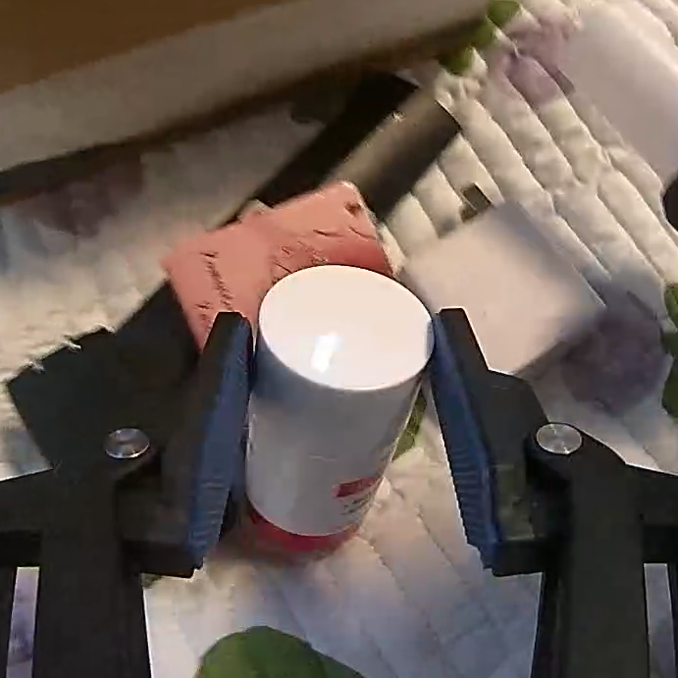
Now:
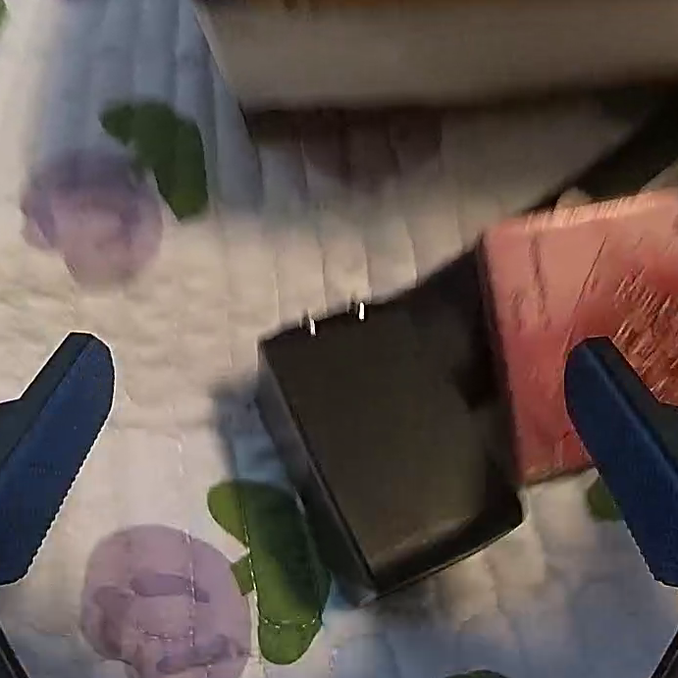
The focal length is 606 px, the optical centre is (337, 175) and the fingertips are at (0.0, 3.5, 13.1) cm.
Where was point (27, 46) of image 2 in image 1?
out of view
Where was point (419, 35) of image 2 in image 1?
[82, 94]
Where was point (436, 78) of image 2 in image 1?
[114, 127]
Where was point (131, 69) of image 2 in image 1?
out of view
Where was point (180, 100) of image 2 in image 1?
out of view
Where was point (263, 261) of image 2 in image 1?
[15, 317]
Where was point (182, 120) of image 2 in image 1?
out of view
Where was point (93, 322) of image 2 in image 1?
out of view
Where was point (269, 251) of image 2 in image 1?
[18, 308]
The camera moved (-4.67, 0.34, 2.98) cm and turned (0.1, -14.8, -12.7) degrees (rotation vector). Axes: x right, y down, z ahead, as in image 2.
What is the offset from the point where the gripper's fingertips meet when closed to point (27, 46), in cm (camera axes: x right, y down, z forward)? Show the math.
In image 1: out of view, so can't triangulate
Depth ≈ 19.6 cm
Right of the camera ≈ -11.3 cm
Down from the camera ≈ -4.7 cm
From the fingertips = (right, down, depth) - fingertips = (-11.3, -4.7, 19.6) - (0.0, 3.5, 13.1) = (-11.3, -8.2, 6.5) cm
Is that point where the fingertips would close? no
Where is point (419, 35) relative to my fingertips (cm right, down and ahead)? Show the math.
In image 1: (82, 94)
Lens distortion: too large to triangulate
Depth ≈ 15.0 cm
Right of the camera = (x - centre x) × depth / focal length = (419 - 337) × 15.0 / 606 = 2.0 cm
Down from the camera = (y - centre y) × depth / focal length = (35 - 175) × 15.0 / 606 = -3.5 cm
From the fingertips = (right, down, depth) - fingertips = (2.0, -3.5, 15.0) - (0.0, 3.5, 13.1) = (2.0, -7.0, 1.9) cm
Is that point where the fingertips would close? no
